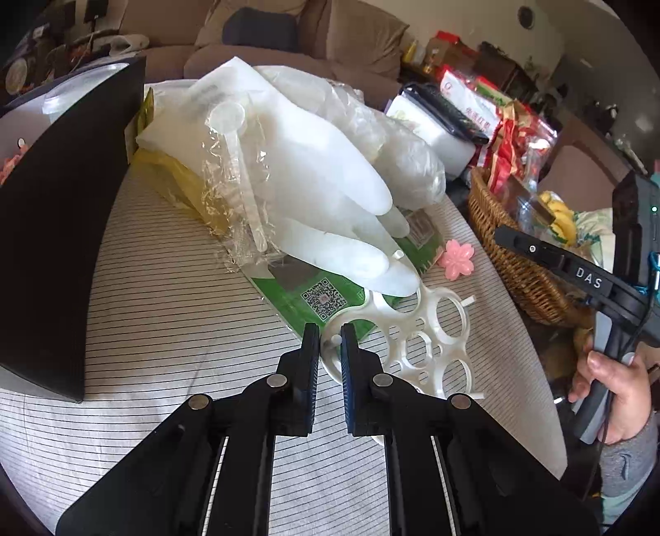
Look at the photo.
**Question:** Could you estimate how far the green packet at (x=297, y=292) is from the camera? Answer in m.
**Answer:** I'd say 0.19 m.

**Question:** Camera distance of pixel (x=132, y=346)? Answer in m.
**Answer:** Around 0.12 m.

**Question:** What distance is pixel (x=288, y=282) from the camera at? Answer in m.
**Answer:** Roughly 0.19 m from the viewpoint.

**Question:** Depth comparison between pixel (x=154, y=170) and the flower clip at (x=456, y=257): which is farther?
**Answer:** The flower clip at (x=456, y=257), by depth.

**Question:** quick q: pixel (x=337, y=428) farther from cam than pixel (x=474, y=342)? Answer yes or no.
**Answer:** no

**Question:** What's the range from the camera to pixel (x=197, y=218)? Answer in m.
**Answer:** Roughly 0.20 m from the viewpoint.

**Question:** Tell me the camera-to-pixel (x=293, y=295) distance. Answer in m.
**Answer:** Looks like 0.18 m.

